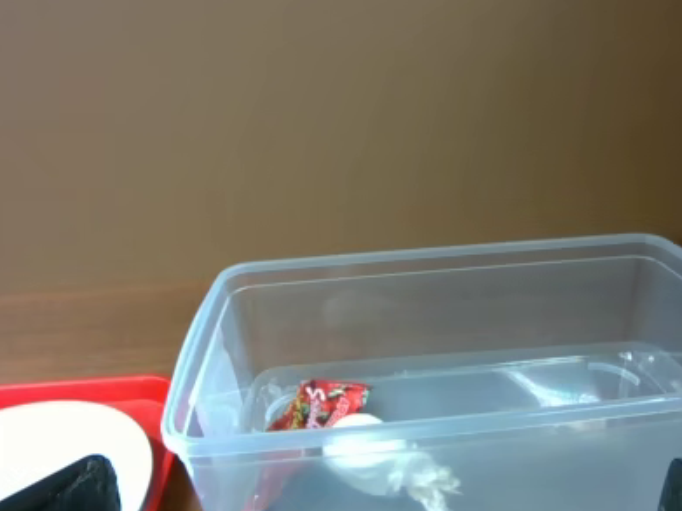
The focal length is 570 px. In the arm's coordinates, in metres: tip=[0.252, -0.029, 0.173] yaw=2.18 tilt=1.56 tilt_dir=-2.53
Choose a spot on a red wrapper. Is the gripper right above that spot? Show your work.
Red wrapper: at (330, 400)
Where the gripper would land: below the picture
Gap right in the picture ≈ -0.048 m
Gap up in the picture ≈ 0.246 m
Picture right, in the arm's axes = (cos(yaw), sin(yaw)) = (cos(2.18), sin(2.18)) = (-0.572, 0.820)
Picture up, in the arm's axes = (-sin(yaw), cos(yaw)) = (-0.820, -0.572)
Move = gap right · picture right + gap up · picture up = -0.048 · (-0.572, 0.820) + 0.246 · (-0.820, -0.572) = (-0.174, -0.180) m
New position = tip + move = (0.252, -0.029) + (-0.174, -0.180) = (0.078, -0.209) m
Distance to move = √((-0.174)² + (-0.180)²) = 0.250 m
Lined up (within 0.02 m)? 0.250 ≥ 0.02, so no
